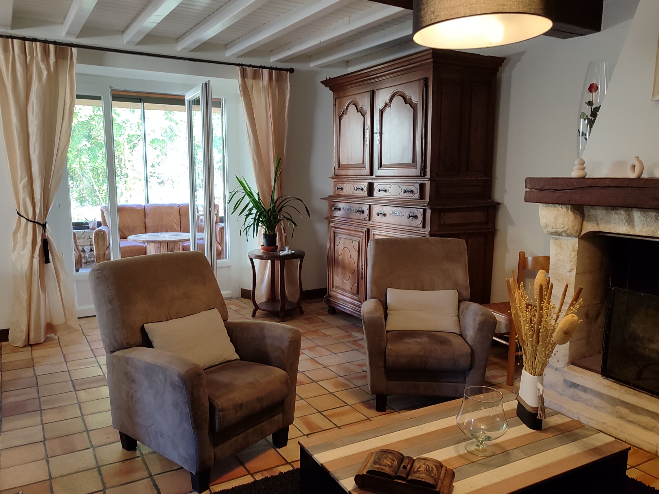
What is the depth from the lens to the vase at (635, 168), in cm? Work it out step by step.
Opposite edges: (635, 156), (635, 178)
Actual span across the line of sight ≈ 11.6 cm
Apparent span = 178 − 156 = 22 px
Focal length ≈ 530 px
Distance from the camera = focal length × actual span ÷ apparent span = 530 × 11.6 ÷ 22 = 279.5 cm
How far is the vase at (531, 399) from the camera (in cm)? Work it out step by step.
Opposite edges: (530, 374), (530, 428)
Actual span across the line of sight ≈ 21.6 cm
Apparent span = 428 − 374 = 54 px
Distance from the camera = focal length × actual span ÷ apparent span = 530 × 21.6 ÷ 54 = 212.0 cm
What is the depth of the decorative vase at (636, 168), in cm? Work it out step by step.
Opposite edges: (635, 156), (635, 178)
Actual span across the line of sight ≈ 11.6 cm
Apparent span = 178 − 156 = 22 px
Distance from the camera = focal length × actual span ÷ apparent span = 530 × 11.6 ÷ 22 = 279.5 cm
